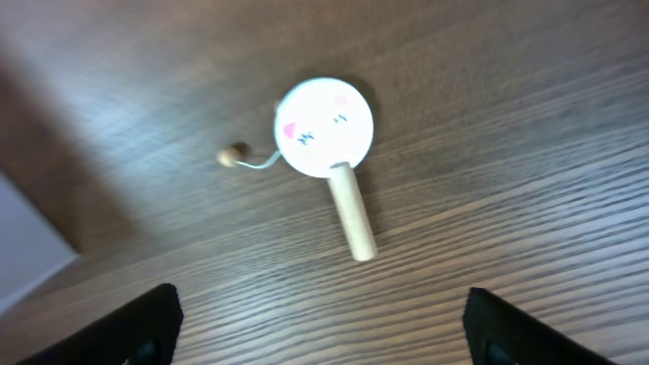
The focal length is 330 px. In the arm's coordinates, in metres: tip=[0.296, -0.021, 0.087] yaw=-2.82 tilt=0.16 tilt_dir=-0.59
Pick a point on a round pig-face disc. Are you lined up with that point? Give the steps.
Round pig-face disc: at (322, 117)
Spot straight below the gripper: (338, 198)
Error right in the picture ≈ -0.009 m
Error up in the picture ≈ 0.043 m
Picture right, in the arm's axes = (cos(yaw), sin(yaw)) = (cos(-2.82), sin(-2.82)) = (-0.949, -0.316)
Picture up, in the arm's axes = (-sin(yaw), cos(yaw)) = (0.316, -0.949)
Move = error right · picture right + error up · picture up = -0.009 · (-0.949, -0.316) + 0.043 · (0.316, -0.949) = (0.022, -0.038) m
Goal = tip + move = (0.296, -0.021) + (0.022, -0.038) = (0.318, -0.059) m
Distance to move = √(0.022² + (-0.038)²) = 0.044 m
Lined up (within 0.02 m)? 0.044 ≥ 0.02, so no
